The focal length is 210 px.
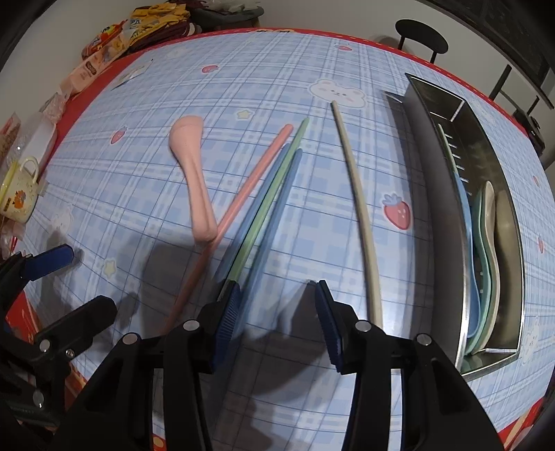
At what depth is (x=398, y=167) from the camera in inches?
6.29

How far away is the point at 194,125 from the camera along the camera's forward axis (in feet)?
0.55

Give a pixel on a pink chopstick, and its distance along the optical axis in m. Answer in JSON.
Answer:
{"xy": [242, 194], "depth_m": 0.154}

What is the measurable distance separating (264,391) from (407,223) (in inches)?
6.19

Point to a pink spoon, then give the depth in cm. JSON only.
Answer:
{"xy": [195, 184], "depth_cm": 15.6}

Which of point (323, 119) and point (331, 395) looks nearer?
point (331, 395)

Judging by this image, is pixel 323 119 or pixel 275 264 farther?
pixel 323 119

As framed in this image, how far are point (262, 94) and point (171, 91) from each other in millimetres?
137

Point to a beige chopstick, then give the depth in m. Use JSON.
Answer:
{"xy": [359, 208], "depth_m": 0.146}

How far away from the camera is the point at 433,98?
0.17m

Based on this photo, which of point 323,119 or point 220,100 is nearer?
point 323,119

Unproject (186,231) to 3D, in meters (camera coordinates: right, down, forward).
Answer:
(-0.067, 0.001, 0.149)

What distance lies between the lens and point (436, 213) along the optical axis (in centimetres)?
13.4

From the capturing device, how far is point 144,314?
5.07 inches

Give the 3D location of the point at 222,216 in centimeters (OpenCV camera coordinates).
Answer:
(-3.9, -1.1, 15.2)

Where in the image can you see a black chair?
(421,35)

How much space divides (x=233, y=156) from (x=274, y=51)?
235 millimetres

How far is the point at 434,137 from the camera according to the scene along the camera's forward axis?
0.415ft

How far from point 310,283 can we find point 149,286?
0.12 metres

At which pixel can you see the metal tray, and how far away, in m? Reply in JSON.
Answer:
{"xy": [434, 180], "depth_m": 0.137}

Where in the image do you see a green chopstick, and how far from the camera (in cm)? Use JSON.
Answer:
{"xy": [270, 196], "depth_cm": 15.4}

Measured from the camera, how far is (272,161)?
16.6 centimetres

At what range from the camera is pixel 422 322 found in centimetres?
11.6
